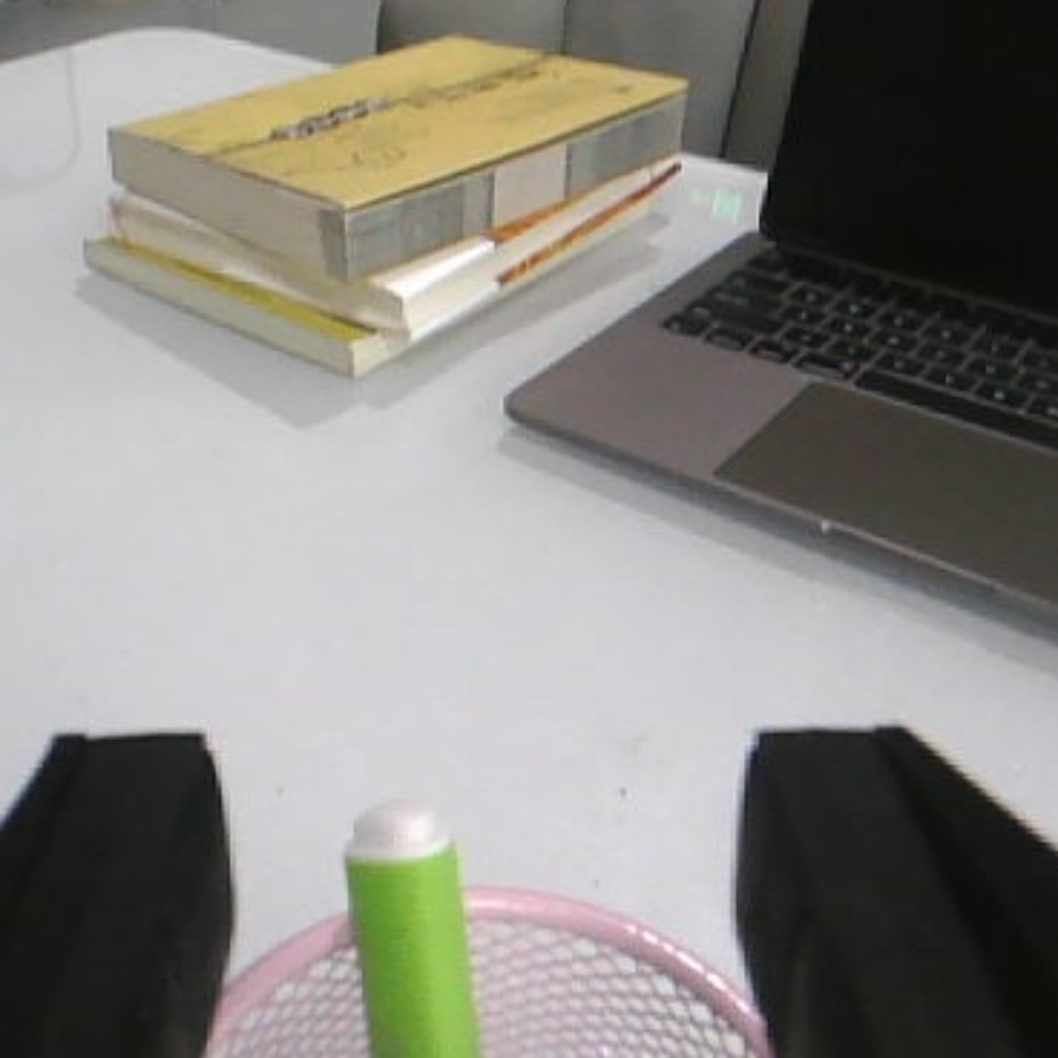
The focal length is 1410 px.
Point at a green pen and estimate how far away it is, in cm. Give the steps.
Position in the image: (403, 855)
Opposite edges: (367, 1000), (473, 986)
Apparent size = √((473 - 367)² + (1000 - 986)²) = 107 px
Actual size ≈ 1.4 cm
Distance = focal length · actual size / apparent size = 1410 · 1.4 / 107 = 18.4 cm
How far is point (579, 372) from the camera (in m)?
0.520
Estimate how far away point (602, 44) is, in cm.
101.1
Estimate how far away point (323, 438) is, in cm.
49.5
